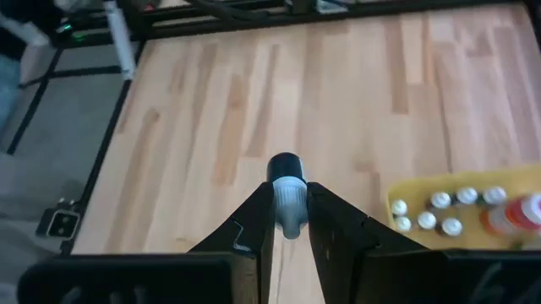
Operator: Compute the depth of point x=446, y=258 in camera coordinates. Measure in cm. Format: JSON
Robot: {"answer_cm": 3.7}
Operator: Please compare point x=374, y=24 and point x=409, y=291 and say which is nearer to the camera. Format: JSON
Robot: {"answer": "point x=409, y=291"}
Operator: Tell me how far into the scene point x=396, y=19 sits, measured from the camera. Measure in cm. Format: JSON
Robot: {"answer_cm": 49.4}
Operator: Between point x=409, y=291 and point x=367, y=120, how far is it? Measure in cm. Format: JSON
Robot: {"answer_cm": 41.5}
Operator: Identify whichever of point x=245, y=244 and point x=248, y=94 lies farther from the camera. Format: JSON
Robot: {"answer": "point x=248, y=94"}
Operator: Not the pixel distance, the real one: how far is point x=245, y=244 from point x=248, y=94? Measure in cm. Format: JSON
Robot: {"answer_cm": 46.3}
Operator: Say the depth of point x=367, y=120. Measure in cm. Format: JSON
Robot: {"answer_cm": 43.2}
